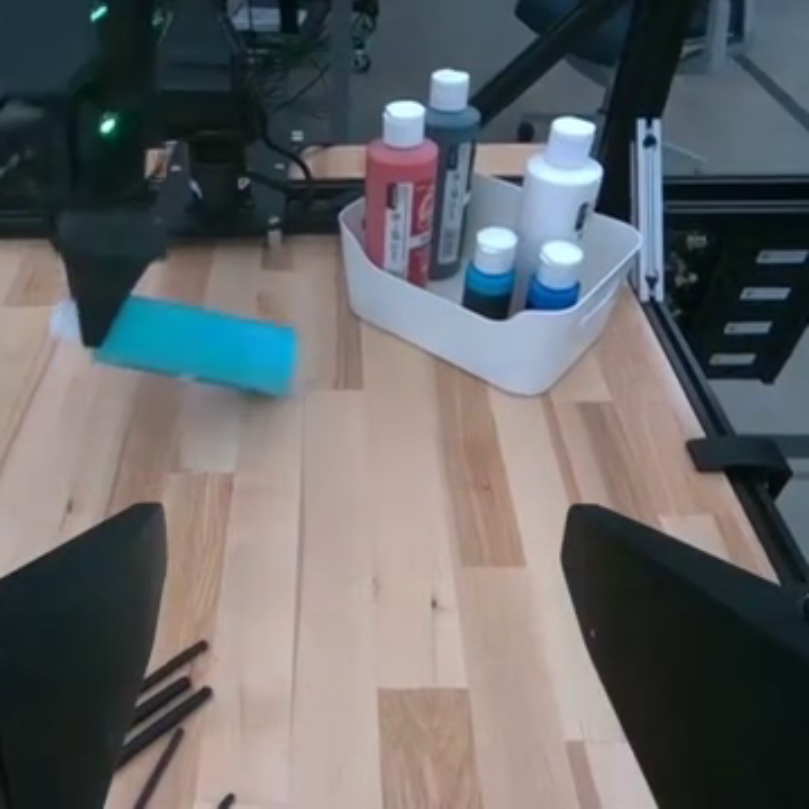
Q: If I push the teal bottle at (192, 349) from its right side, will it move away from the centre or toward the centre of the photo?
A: Away from the centre
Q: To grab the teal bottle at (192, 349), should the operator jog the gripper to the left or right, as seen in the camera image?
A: Left
